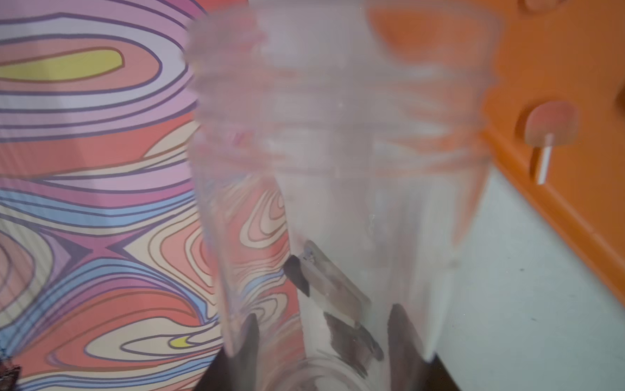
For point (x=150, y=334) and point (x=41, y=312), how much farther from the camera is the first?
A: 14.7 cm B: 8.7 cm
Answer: B: 8.7 cm
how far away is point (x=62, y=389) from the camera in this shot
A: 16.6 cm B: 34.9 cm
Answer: B: 34.9 cm
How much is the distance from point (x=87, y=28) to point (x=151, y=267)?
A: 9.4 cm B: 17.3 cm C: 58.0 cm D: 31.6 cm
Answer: D: 31.6 cm
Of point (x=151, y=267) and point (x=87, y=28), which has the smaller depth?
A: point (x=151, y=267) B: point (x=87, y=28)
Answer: B: point (x=87, y=28)
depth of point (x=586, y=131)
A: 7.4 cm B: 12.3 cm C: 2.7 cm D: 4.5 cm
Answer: B: 12.3 cm
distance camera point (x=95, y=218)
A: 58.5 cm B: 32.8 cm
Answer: B: 32.8 cm
